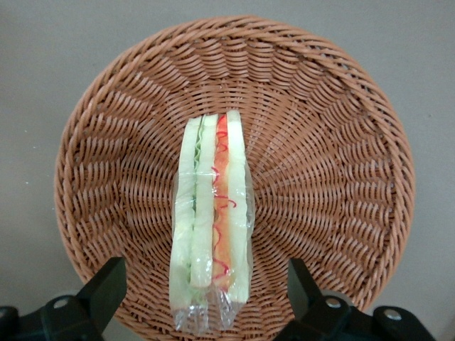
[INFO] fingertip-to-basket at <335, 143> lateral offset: 111 mm to the right
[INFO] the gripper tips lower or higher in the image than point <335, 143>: lower
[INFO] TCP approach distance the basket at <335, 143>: 105 mm
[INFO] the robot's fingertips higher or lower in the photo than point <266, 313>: higher
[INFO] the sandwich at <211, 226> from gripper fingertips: 22 mm
